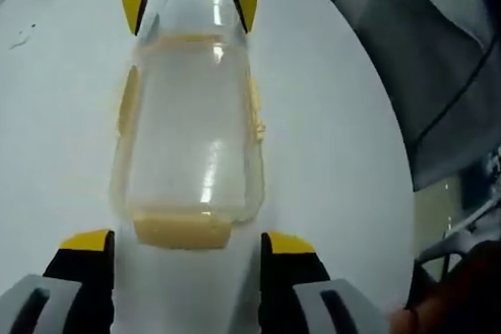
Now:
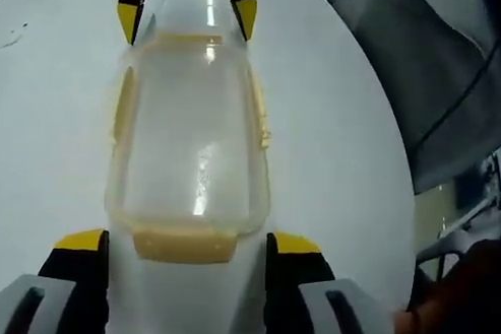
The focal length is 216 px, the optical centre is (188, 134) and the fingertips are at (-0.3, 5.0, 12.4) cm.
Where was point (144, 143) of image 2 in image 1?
[148, 138]
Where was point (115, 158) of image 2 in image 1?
[119, 150]
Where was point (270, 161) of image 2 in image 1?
[265, 154]
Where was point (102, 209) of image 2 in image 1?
[106, 201]
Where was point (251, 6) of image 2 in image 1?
out of view
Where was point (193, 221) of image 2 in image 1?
[191, 209]
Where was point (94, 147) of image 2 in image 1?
[99, 142]
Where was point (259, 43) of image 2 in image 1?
[260, 39]
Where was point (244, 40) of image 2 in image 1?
[244, 33]
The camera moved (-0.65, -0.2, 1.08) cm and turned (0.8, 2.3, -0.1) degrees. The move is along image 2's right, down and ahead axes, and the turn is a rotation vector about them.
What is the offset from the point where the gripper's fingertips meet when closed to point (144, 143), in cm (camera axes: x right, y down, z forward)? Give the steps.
Same point in image 1: (148, 138)
Lens distortion: small
With the camera's turn undone = (148, 138) rotated by (-0.8, -2.3, 0.1) degrees = (139, 141)
Shift in x = 139 - 144 = -5 px, too small to triangulate
Estimated depth ≈ 16.2 cm
Right of the camera = (x - centre x) × depth / focal length = (144 - 188) × 16.2 / 216 = -3.3 cm
Down from the camera = (y - centre y) × depth / focal length = (143 - 134) × 16.2 / 216 = 0.7 cm
From the fingertips = (right, down, depth) - fingertips = (-3.3, 0.7, 16.2) - (-0.3, 5.0, 12.4) = (-3.0, -4.3, 3.8) cm
Between the fingers? no
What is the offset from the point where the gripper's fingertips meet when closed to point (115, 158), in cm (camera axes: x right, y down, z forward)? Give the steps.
Same point in image 1: (119, 150)
Lens distortion: small
With the camera's turn undone = (119, 150) rotated by (-0.8, -2.3, 0.1) degrees = (109, 153)
Shift in x = 109 - 115 = -6 px, too small to triangulate
Estimated depth ≈ 15.7 cm
Right of the camera ≈ -5.6 cm
Down from the camera ≈ 1.9 cm
From the fingertips = (right, down, depth) - fingertips = (-5.6, 1.9, 15.7) - (-0.3, 5.0, 12.4) = (-5.3, -3.1, 3.3) cm
Between the fingers? no
